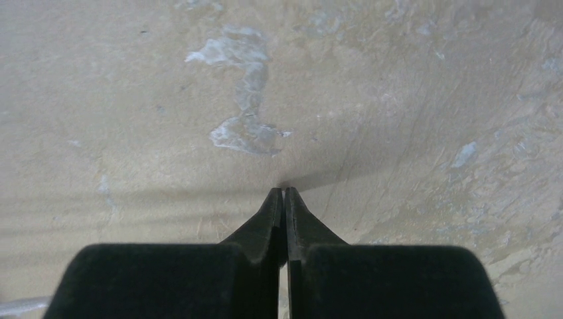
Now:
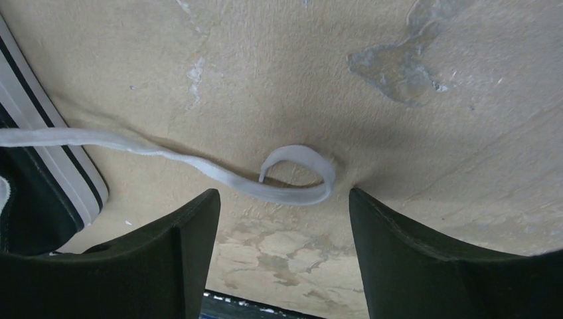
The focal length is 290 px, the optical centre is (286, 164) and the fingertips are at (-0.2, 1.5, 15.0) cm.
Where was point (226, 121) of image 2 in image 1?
[145, 216]
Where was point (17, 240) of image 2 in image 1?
out of view
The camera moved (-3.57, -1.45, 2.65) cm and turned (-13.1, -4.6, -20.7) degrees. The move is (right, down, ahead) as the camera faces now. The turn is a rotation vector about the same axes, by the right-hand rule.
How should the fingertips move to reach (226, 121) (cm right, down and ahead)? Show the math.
Same point in image 1: (145, 216)
Lens distortion: small
Corrected for the turn = (145, 216) rotated by (13.1, 4.6, 20.7) degrees = (175, 103)
Shift in x = 175 − 226 = -51 px
Pixels from centre = 175 − 286 = -111 px
Depth = (focal length × move right − pixels from centre × move ahead) / shift = (290 × (-3.57) − (-111) × 2.65) / (-51) = (-1035.3 − (-294.15)) / (-51) = -741.15 / (-51) = 14.5 cm
Right of the camera = (x − centre x) × depth / focal length = (226 − 286) × 14.5 / 290 = -3.0 cm
Down from the camera = (y − centre y) × depth / focal length = (121 − 164) × 14.5 / 290 = -2.1 cm
From the fingertips = (right, down, depth) − fingertips = (-3.0, -2.1, 14.5) − (-0.2, 1.5, 15.0) = (-2.8, -3.6, -0.5) cm
Would closing now pinch that exact spot? no
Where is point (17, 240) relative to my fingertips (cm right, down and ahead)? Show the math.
Same point in image 1: out of view, so can't triangulate
Estimated depth ≈ 17.2 cm
Right of the camera ≈ -16.3 cm
Down from the camera ≈ 4.6 cm
From the fingertips = (right, down, depth) − fingertips = (-16.3, 4.6, 17.2) − (-0.2, 1.5, 15.0) = (-16.1, 3.1, 2.2) cm
Would closing now pinch that exact spot? no
